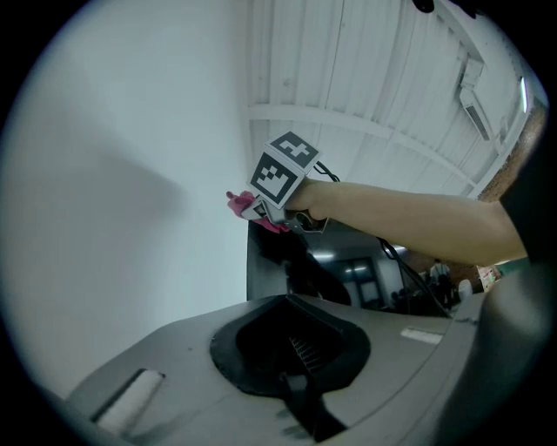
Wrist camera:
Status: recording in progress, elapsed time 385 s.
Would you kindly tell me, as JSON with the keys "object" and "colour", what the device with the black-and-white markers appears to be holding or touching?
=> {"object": "cloth-like item", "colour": "pink"}
Looking at this photo, would you say the spot at (272,167) is nearer to the camera than the cloth located at (244,205)? Yes or no?
=> Yes
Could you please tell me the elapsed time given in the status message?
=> 385 s
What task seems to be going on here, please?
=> Apparently wiping a glossy black panel
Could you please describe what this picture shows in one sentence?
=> A fisheye view shows a person's outstretched arm with a hand-held device carrying black-and-white marker patterns and a pink cloth-like item, near a glossy black panel and a white wall under a ribbed white ceiling.
